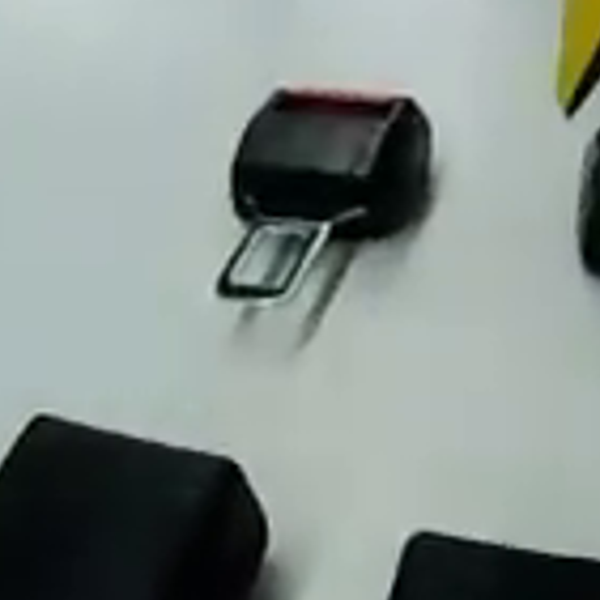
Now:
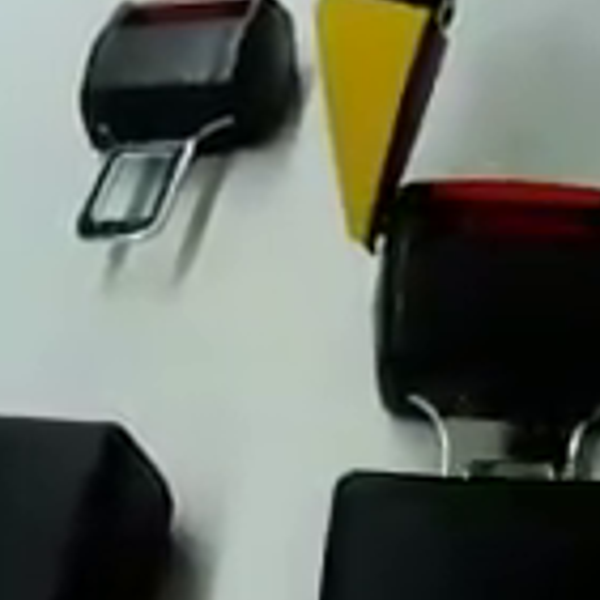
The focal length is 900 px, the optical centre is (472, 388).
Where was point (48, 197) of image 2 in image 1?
[188, 256]
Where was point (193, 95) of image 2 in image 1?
[332, 184]
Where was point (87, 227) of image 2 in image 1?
[224, 287]
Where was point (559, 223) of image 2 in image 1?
moved
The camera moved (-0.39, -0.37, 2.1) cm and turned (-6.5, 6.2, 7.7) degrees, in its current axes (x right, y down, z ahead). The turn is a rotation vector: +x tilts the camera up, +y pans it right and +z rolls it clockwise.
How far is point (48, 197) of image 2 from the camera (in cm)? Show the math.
Match in image 1: (188, 256)
Lens distortion: too large to triangulate
Depth: about 21.5 cm
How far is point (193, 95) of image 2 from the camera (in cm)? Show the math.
Match in image 1: (332, 184)
Lens distortion: too large to triangulate
Depth: about 20.6 cm
